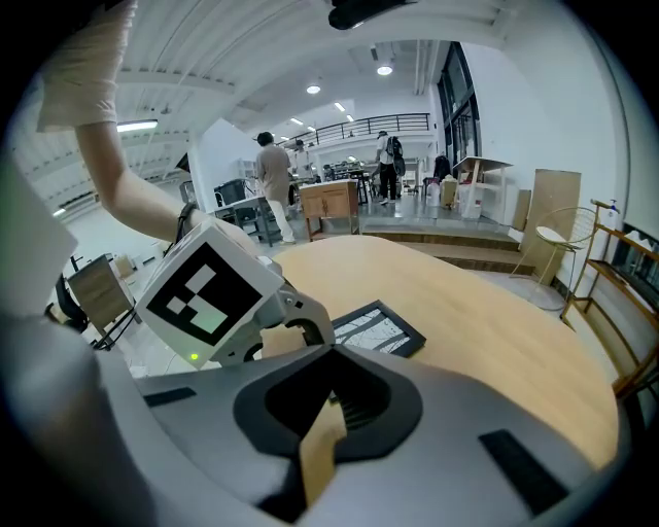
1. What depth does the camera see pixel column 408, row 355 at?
about 194 millimetres
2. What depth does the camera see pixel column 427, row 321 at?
about 243 millimetres
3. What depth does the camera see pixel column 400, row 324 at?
about 243 millimetres
